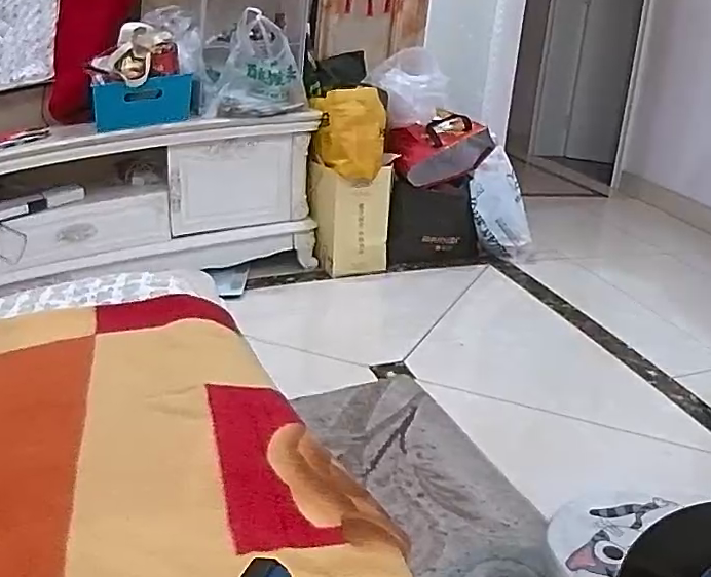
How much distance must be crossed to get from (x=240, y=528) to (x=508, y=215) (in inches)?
73.89

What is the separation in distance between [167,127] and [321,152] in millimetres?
449

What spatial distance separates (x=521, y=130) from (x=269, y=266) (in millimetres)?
2524

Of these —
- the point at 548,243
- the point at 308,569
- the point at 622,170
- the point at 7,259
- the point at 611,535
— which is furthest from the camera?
the point at 622,170

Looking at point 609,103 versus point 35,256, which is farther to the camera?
point 609,103

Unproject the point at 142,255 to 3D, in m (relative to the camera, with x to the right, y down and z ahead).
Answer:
(-0.610, -0.113, 1.744)

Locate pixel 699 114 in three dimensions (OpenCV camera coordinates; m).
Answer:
(1.613, -0.932, 2.717)

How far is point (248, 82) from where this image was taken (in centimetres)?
168.5

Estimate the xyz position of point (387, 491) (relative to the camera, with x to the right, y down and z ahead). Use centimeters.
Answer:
(4.9, 33.5, 101.7)

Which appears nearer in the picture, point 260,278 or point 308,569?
point 308,569

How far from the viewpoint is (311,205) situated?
1917 mm

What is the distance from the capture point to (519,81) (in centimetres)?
383.9

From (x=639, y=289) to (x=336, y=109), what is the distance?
3.672ft

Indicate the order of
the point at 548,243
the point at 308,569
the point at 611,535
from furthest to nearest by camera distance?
the point at 548,243
the point at 611,535
the point at 308,569

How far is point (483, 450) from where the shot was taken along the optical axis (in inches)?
44.18

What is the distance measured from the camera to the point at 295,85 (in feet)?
5.601

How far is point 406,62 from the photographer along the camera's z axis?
2.039 m

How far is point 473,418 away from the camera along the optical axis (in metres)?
1.222

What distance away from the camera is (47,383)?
15.62 inches

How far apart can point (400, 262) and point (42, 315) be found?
5.151ft

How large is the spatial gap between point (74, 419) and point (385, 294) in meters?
1.467

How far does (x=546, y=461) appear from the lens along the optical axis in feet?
3.585
